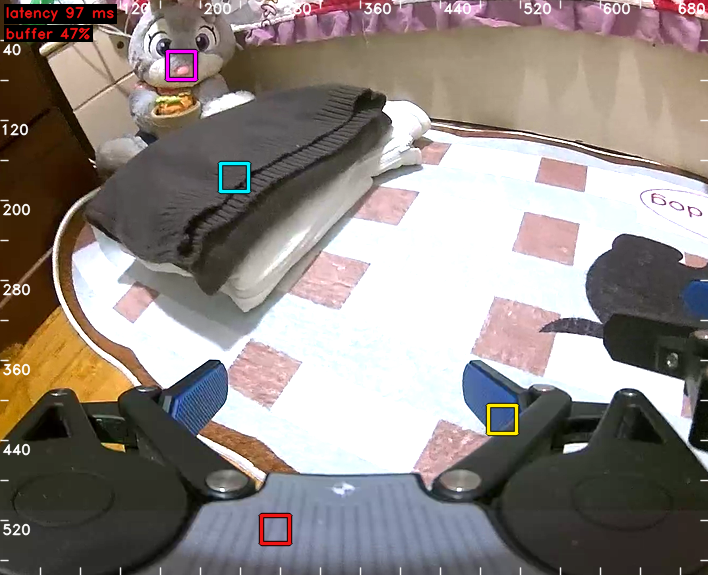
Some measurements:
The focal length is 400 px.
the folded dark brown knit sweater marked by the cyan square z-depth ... 383 millimeters
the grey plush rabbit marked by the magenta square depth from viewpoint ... 583 millimeters
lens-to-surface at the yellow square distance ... 110 millimeters
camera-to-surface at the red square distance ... 52 millimeters
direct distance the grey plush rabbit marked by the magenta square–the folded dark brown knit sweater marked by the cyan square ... 388 millimeters
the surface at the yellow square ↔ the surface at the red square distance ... 80 millimeters
